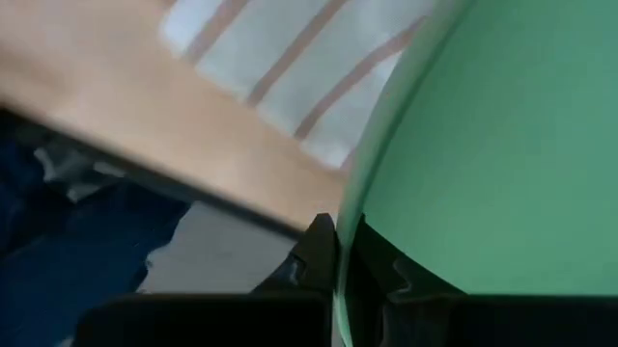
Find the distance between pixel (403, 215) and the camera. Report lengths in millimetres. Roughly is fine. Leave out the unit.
113

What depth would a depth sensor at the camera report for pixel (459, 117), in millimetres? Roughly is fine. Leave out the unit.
101

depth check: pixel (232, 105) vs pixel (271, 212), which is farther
pixel (271, 212)

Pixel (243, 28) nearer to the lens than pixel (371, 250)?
No

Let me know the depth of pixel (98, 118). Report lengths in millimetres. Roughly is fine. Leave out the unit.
177

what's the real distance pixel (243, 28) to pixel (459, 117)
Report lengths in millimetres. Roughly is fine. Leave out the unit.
92

